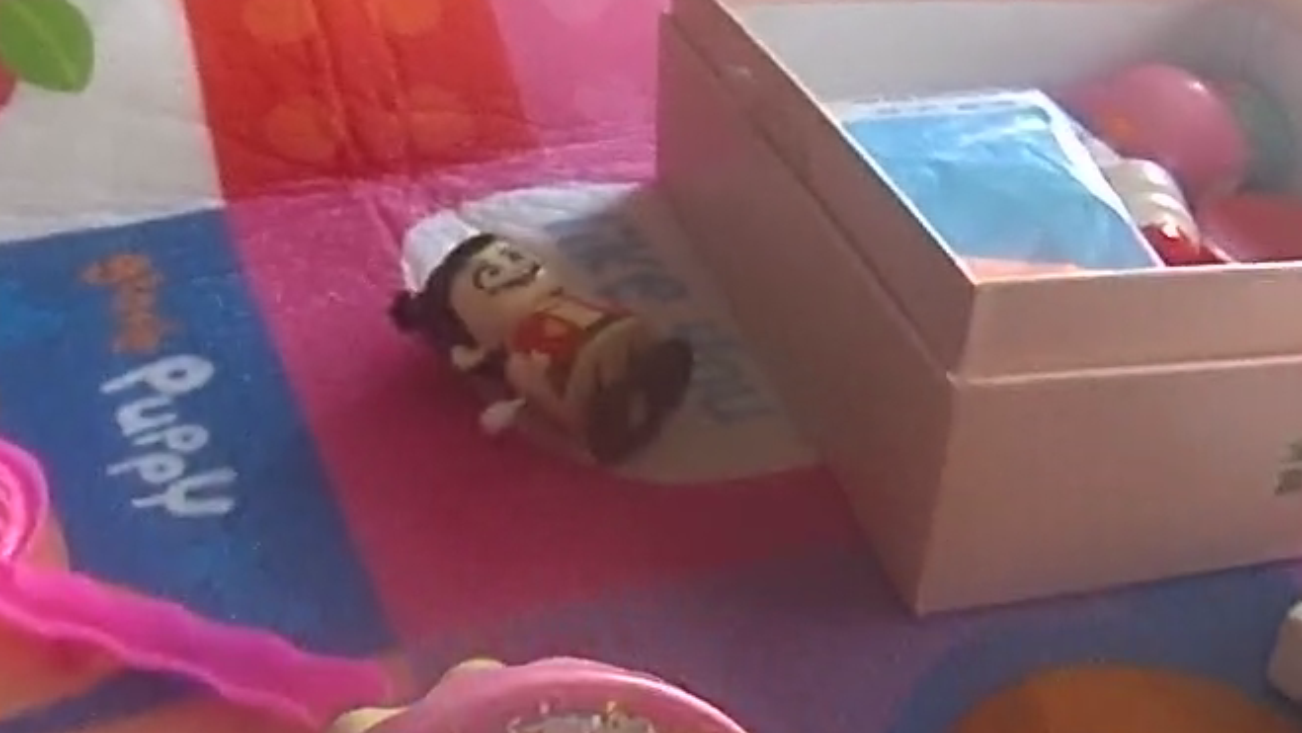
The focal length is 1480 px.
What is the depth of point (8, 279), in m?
0.38
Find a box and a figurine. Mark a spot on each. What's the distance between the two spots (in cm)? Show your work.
Box: at (1034, 433), depth ~ 24.2 cm
Figurine: at (496, 309), depth ~ 31.1 cm
Offset across the image ~ 9.8 cm
Depth offset = 31.1 - 24.2 = 6.9 cm
Straight-line distance = sqrt(offset across the image**2 + depth offset**2) = sqrt(9.8**2 + 6.9**2) = 12.0 cm
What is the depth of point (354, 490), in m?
0.30
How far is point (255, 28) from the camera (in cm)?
43.0
